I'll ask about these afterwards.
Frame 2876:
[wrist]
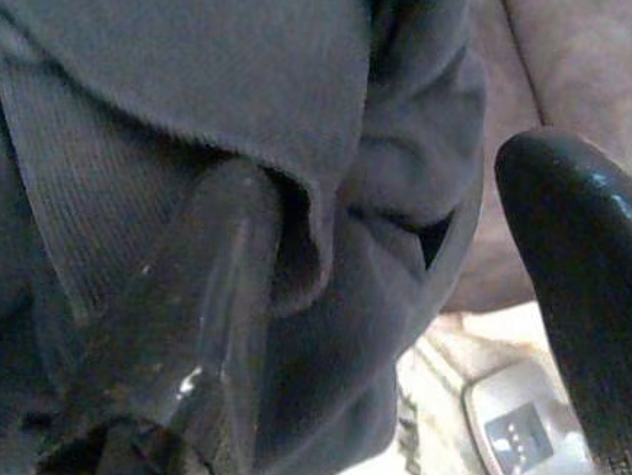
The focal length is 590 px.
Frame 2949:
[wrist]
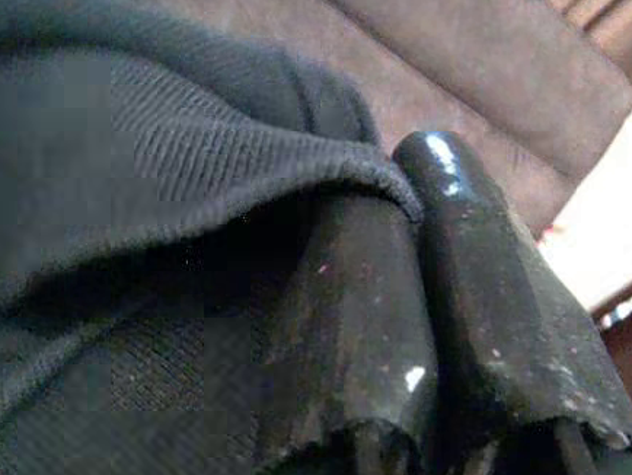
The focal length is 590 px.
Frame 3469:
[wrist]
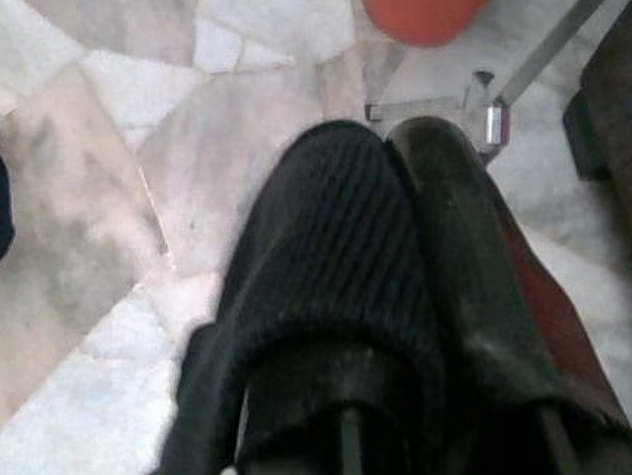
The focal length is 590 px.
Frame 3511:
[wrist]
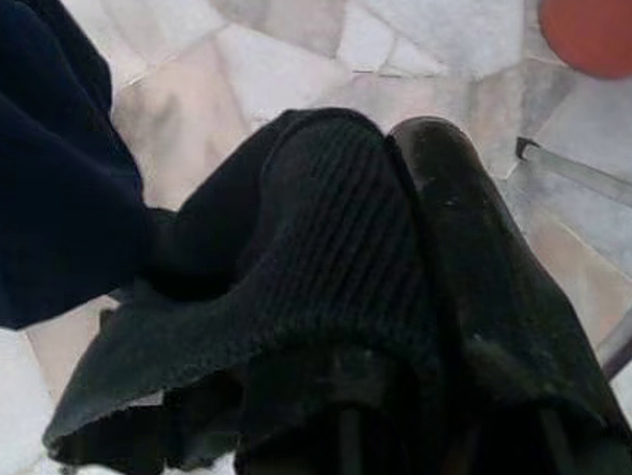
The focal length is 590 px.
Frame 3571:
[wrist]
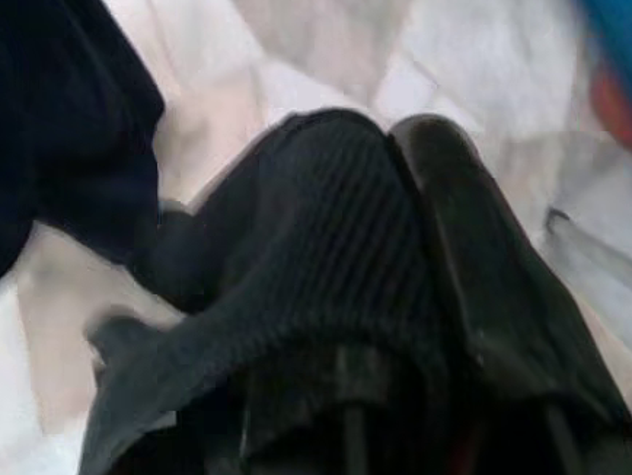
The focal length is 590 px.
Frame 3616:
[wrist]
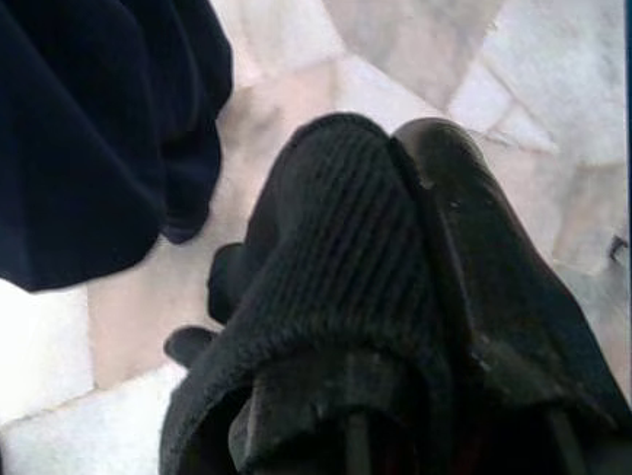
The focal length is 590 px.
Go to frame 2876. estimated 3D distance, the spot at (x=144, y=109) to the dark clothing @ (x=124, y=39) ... 1.2 centimeters.
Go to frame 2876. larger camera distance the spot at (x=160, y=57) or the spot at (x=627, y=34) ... The spot at (x=627, y=34).
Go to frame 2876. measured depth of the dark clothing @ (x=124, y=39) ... 9.2 centimeters.
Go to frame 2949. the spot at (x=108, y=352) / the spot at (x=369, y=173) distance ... 4.8 centimeters.
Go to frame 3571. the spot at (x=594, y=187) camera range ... 79.5 centimeters.
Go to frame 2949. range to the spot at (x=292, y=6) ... 86.4 centimeters.
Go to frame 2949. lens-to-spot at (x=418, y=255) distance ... 7.1 centimeters.
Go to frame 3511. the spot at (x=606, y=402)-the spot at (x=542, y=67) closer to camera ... The spot at (x=606, y=402).
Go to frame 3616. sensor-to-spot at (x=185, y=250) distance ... 71.3 centimeters.
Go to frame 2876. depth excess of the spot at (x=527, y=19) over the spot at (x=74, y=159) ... 81.6 centimeters.
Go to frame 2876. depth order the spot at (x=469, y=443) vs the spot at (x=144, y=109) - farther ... The spot at (x=469, y=443).
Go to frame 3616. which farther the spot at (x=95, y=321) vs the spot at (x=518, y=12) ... The spot at (x=518, y=12).
